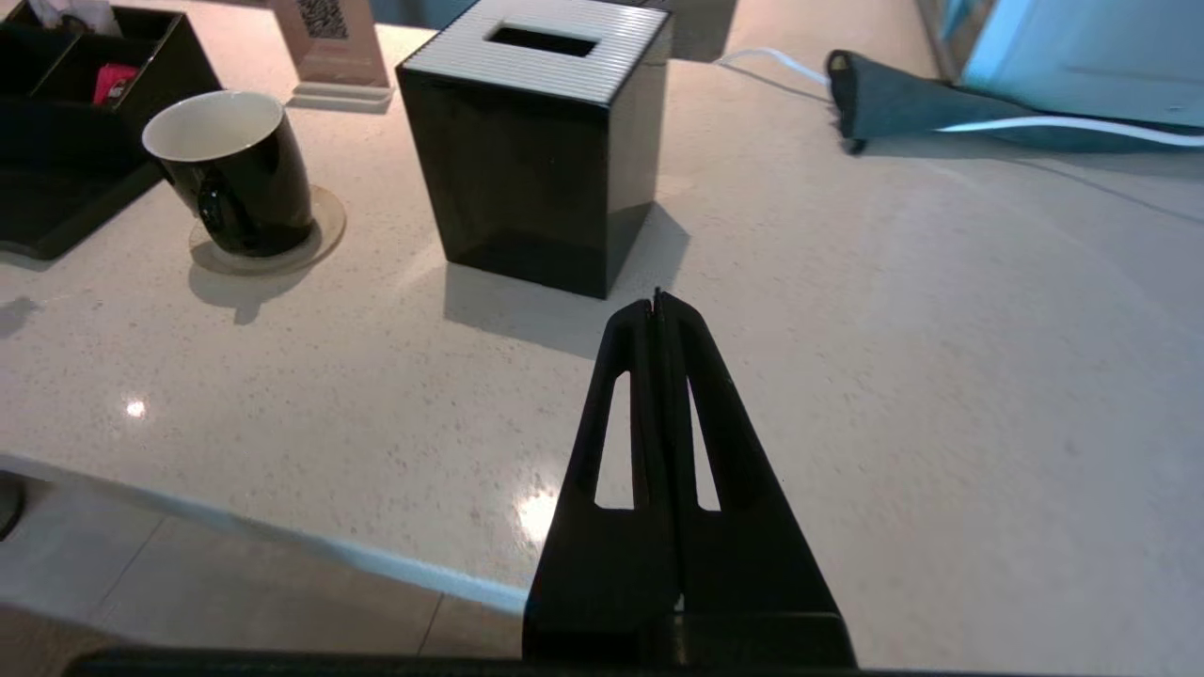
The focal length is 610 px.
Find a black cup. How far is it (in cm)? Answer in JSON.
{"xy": [230, 170], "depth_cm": 39.7}
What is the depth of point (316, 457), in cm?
36.1
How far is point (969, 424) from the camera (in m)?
0.386
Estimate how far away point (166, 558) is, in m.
1.158
